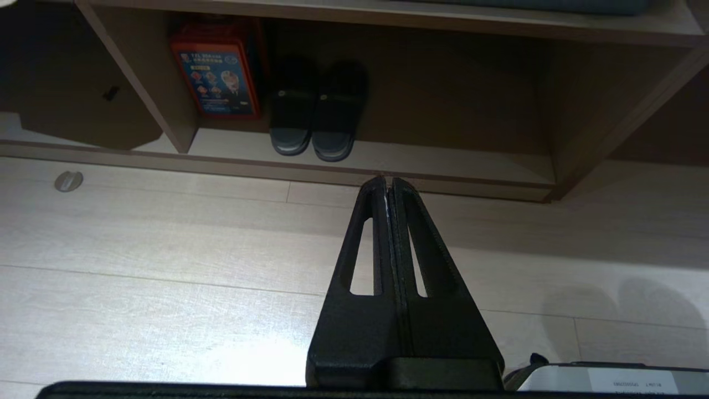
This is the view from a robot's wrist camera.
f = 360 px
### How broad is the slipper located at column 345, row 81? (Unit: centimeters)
A grasp on the slipper located at column 345, row 81 requires a jaw opening of about 9.9 centimeters.

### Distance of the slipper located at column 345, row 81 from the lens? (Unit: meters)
Looking through the camera, the slipper located at column 345, row 81 is about 0.824 meters away.

